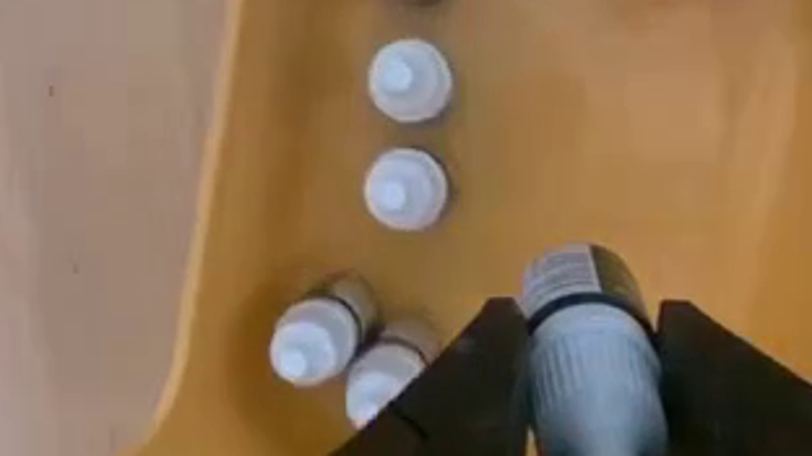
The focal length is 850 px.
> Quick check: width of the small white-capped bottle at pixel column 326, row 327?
0.7 in
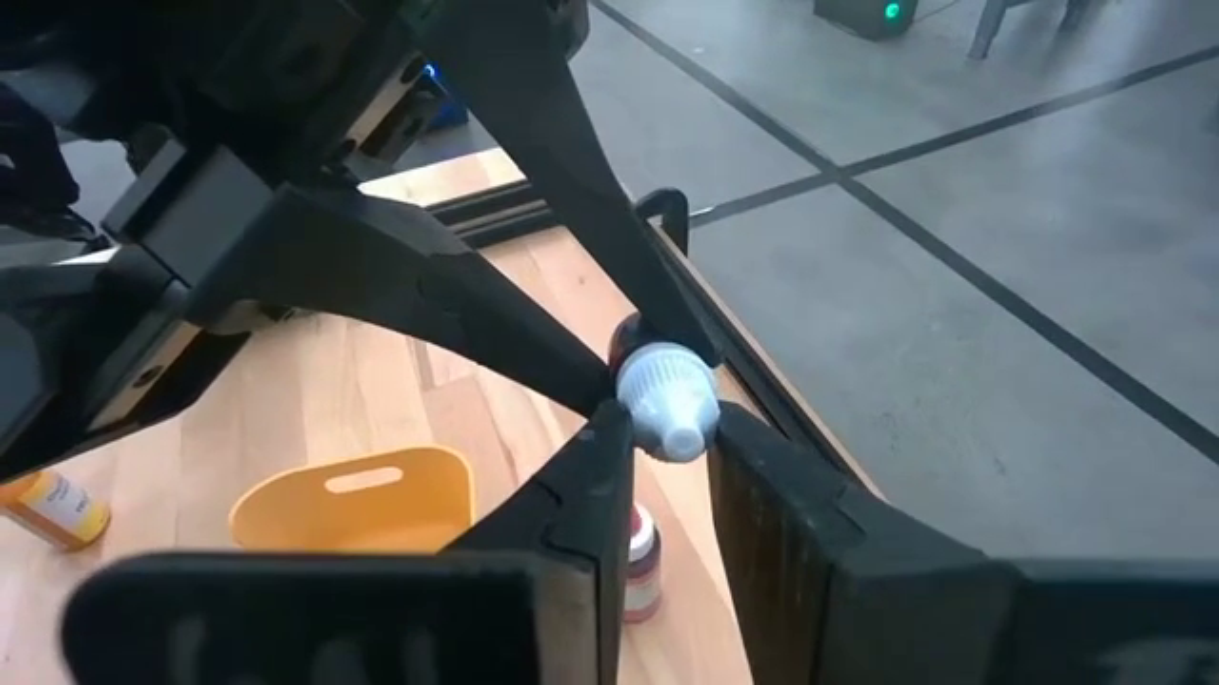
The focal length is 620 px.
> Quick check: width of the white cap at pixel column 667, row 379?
0.7 in
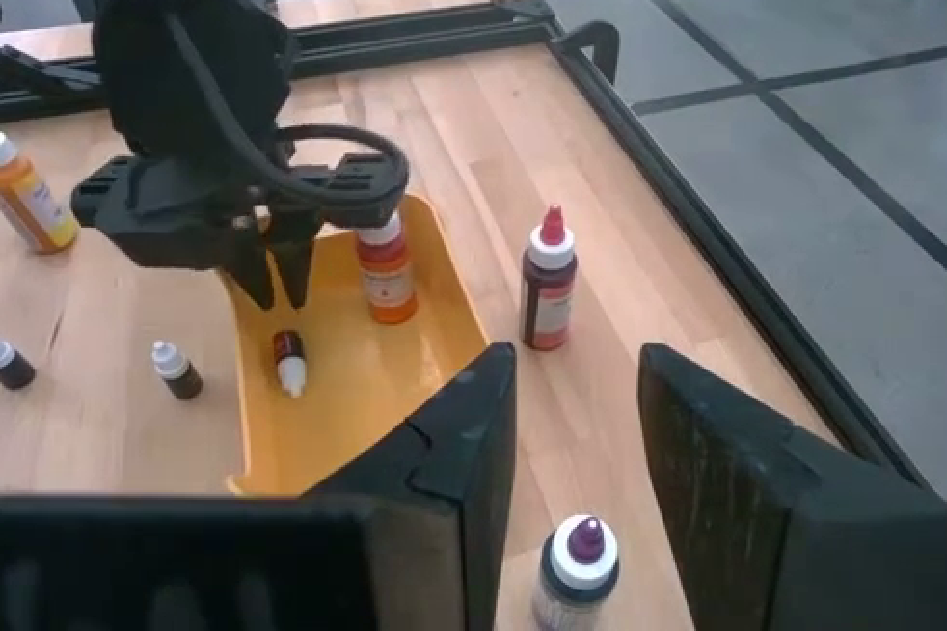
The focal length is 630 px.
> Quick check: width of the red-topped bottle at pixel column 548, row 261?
1.2 in
